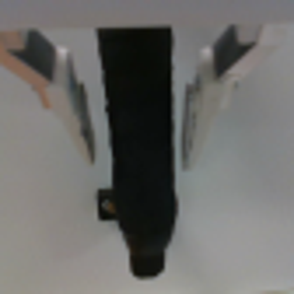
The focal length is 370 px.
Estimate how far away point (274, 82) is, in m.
0.235
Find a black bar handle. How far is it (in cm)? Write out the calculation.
Pixel: (138, 148)
Endpoints: (114, 152), (173, 150)
Size in the image = √((173 − 114)² + (152 − 150)²) = 59 px
True size ≈ 2.7 cm
Distance = focal length × true size ÷ size in the image = 370 × 2.7 ÷ 59 = 16.9 cm
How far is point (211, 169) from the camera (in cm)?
25.6
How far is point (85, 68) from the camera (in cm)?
22.0
